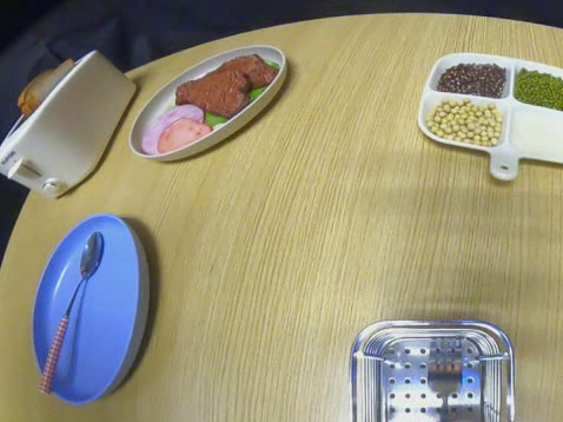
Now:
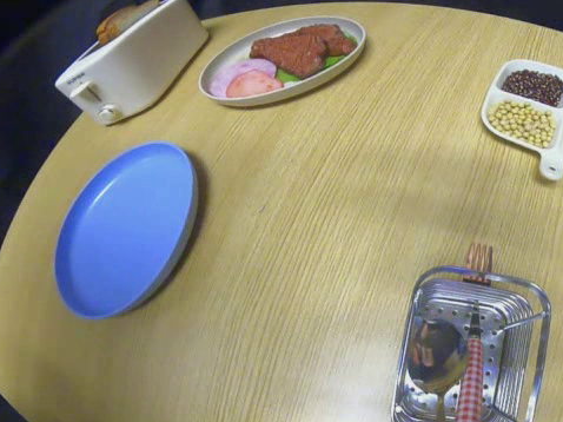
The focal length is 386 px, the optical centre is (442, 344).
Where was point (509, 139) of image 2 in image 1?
[453, 143]
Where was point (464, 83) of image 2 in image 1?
[397, 90]
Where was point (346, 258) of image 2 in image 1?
[304, 305]
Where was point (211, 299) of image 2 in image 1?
[183, 366]
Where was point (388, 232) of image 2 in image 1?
[340, 270]
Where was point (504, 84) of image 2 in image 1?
[439, 83]
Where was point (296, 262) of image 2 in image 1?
[254, 316]
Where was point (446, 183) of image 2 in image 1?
[393, 204]
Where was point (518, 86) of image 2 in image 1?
[455, 83]
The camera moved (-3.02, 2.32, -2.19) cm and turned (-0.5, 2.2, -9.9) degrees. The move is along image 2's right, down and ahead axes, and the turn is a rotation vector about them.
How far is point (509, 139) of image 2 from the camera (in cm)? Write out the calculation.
In image 1: (453, 143)
Lens distortion: too large to triangulate
Depth: about 29.5 cm
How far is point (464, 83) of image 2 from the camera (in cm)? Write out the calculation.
In image 1: (397, 90)
Lens distortion: too large to triangulate
Depth: about 30.8 cm
